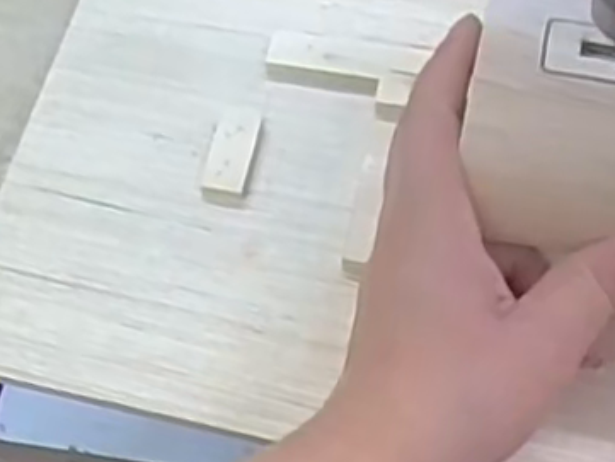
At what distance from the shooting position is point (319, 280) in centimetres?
35.8

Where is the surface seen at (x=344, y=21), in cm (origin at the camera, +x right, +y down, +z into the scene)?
(1.4, -8.2, 40.7)

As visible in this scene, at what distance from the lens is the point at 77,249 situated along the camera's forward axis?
1.200 ft

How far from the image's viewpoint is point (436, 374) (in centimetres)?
27.7

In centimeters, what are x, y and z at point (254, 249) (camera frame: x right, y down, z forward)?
(-1.9, 0.7, 36.3)

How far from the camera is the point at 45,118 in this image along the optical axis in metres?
0.391

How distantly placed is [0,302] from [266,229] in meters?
0.097

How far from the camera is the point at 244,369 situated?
0.344 metres

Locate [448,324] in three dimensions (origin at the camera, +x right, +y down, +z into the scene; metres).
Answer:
(0.038, 0.025, 0.280)

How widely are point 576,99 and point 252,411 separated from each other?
0.140 meters

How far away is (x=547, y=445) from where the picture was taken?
32.7 centimetres

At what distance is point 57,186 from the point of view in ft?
1.238

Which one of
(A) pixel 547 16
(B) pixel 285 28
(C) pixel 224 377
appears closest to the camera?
(A) pixel 547 16

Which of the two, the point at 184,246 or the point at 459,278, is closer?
the point at 459,278

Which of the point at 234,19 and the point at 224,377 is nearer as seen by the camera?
the point at 224,377

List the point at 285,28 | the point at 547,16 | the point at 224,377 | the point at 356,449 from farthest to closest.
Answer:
the point at 285,28
the point at 224,377
the point at 547,16
the point at 356,449

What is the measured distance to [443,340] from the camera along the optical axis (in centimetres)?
27.9

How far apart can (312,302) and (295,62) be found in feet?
0.315

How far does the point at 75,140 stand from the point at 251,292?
0.092 metres

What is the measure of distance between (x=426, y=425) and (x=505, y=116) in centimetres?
8.9

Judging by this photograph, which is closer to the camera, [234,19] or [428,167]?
[428,167]

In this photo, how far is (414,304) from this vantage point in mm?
283
